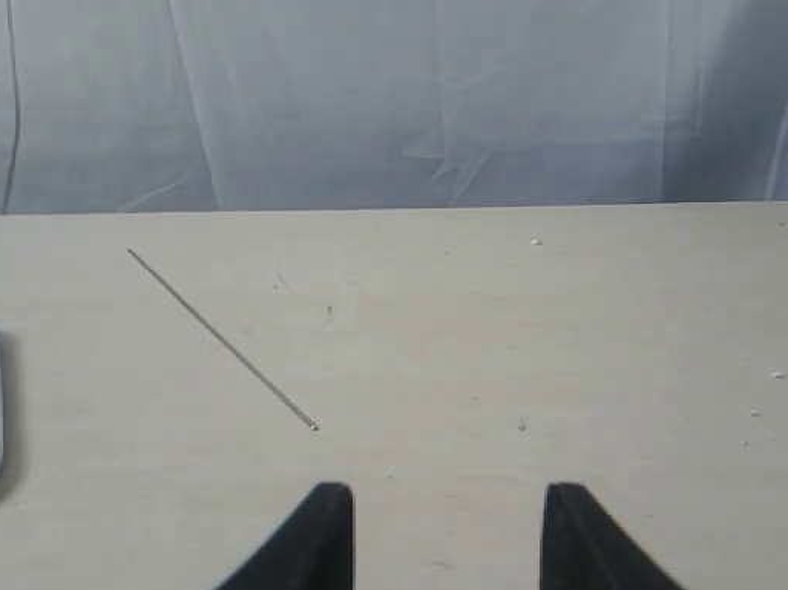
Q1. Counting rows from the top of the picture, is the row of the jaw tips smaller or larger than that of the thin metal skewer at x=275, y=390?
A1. larger

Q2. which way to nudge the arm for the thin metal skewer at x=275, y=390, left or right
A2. left

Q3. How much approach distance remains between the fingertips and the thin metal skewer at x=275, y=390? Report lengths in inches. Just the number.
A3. 12.3

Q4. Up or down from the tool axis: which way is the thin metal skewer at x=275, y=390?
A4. down

